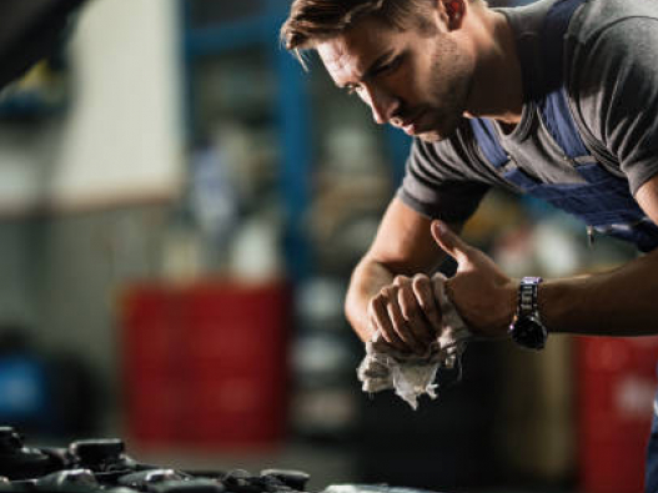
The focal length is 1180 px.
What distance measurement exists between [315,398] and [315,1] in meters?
5.32

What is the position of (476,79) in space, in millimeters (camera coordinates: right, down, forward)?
(207, -236, 1683)

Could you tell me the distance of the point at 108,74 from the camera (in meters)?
9.19

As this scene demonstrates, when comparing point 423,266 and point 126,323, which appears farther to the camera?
point 126,323

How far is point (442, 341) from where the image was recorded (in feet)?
5.01

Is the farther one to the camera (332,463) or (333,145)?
(333,145)

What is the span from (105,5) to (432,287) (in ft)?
26.8

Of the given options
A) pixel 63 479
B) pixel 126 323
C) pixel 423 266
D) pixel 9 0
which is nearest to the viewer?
pixel 9 0

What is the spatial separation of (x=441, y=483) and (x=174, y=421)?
2.38 metres

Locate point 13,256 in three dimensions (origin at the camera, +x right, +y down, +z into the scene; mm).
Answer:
(-2716, 85, 10102)

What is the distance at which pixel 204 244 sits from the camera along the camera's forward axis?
7.89 meters

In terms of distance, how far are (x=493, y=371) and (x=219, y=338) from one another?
218 cm

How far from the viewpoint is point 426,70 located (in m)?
1.60

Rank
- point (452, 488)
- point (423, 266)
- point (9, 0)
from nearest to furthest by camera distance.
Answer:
1. point (9, 0)
2. point (423, 266)
3. point (452, 488)

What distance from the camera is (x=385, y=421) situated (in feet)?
17.6

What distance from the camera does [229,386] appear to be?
7.12 meters

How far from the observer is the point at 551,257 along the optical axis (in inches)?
219

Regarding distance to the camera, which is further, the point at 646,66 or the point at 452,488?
the point at 452,488

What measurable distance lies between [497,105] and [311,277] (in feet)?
17.8

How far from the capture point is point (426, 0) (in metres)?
1.59

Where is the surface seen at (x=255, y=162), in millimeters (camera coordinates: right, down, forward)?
(-496, -563, 7969)

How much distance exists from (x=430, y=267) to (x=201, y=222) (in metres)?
5.84

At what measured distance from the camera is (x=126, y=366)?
25.2ft
